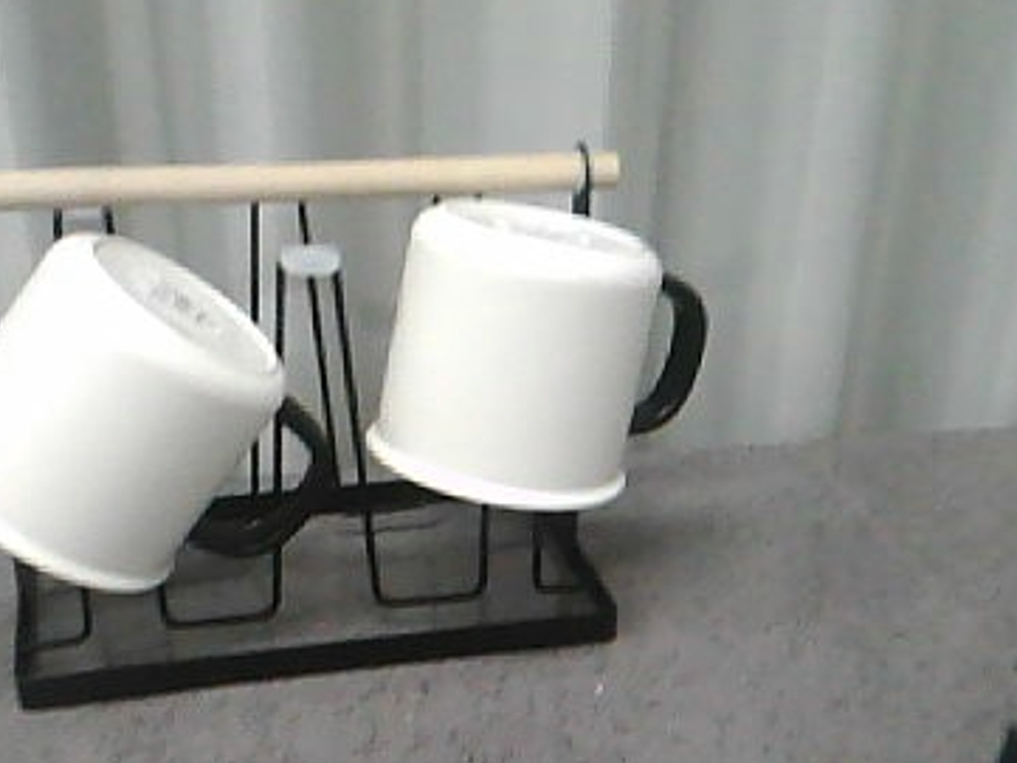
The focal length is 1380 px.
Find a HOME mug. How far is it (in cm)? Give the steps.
Pixel: (528, 302)
Edges: (510, 509), (573, 214)
Span in the image = √((573 - 510)² + (509 - 214)²) = 302 px
True span ≈ 10.1 cm
Depth = focal length · true span / span in the image = 1380 · 10.1 / 302 = 46.2 cm
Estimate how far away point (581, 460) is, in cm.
47.2
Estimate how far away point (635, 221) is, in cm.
64.9
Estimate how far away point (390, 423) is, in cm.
48.1
